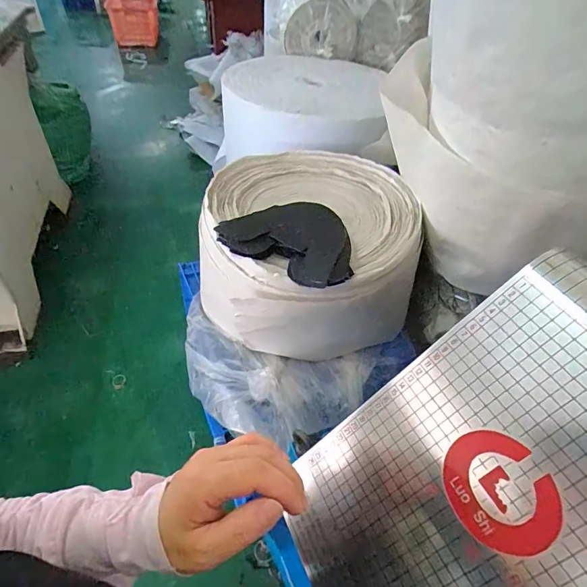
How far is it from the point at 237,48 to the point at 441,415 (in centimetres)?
231.7

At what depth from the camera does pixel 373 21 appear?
39.79 inches

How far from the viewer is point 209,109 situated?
2030 millimetres

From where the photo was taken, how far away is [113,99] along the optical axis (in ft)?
7.869

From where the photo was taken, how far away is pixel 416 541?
321 mm

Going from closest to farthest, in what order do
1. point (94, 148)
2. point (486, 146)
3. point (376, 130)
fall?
point (486, 146)
point (376, 130)
point (94, 148)

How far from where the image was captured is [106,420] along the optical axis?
151.8cm

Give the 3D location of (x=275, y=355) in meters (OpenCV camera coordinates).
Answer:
(-0.036, 0.124, 0.810)

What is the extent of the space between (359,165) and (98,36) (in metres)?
1.681

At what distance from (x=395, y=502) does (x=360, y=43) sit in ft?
3.608

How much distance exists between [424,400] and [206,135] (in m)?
2.098

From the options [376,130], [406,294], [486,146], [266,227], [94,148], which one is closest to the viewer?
[486,146]

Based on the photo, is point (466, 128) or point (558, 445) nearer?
point (558, 445)

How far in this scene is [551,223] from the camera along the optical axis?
578mm

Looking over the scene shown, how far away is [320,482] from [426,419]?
12.2cm

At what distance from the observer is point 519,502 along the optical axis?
0.942ft

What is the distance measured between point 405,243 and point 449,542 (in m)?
0.477

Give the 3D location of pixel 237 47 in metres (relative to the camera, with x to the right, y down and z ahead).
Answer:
(-0.296, -1.294, 2.123)

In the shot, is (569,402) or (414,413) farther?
(414,413)

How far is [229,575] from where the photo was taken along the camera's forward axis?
1.066m

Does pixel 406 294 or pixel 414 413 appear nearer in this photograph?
pixel 414 413

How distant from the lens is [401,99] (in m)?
0.750

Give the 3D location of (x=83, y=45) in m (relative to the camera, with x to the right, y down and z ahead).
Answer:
(-1.111, -1.311, 2.132)
